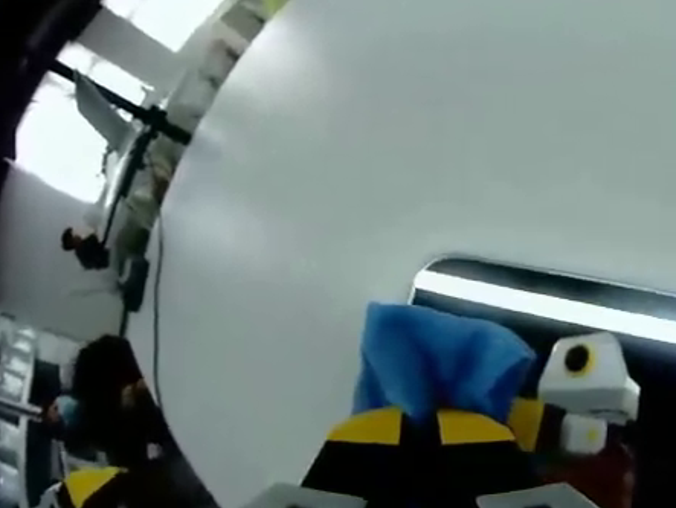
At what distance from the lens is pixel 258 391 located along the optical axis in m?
0.211

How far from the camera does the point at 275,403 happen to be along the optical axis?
19.6 centimetres

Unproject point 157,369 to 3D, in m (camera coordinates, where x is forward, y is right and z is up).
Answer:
(0.371, -0.254, -0.150)

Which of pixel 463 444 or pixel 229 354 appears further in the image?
pixel 229 354

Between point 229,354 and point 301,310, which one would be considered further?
point 229,354

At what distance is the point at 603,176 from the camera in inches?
4.09

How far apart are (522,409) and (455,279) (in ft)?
0.209

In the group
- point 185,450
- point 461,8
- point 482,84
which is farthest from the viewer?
point 185,450

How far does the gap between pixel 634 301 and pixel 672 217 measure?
4.4 cm

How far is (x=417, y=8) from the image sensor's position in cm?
24.3

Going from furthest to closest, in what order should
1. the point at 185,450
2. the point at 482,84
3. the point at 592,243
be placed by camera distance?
the point at 185,450
the point at 482,84
the point at 592,243

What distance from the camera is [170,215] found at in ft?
1.652

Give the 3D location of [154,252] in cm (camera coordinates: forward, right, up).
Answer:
(51.0, -33.0, 0.5)

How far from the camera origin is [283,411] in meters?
0.190

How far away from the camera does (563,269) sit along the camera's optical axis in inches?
4.24

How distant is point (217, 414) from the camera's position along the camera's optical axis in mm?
242

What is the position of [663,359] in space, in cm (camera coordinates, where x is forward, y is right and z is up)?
(6.5, 11.2, -3.8)

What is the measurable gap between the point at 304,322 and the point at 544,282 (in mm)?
140

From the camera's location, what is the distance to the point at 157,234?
0.534m

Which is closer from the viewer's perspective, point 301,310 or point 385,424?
point 385,424

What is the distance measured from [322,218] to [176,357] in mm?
258

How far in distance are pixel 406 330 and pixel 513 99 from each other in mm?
140

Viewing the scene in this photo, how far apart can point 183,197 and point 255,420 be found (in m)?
0.384
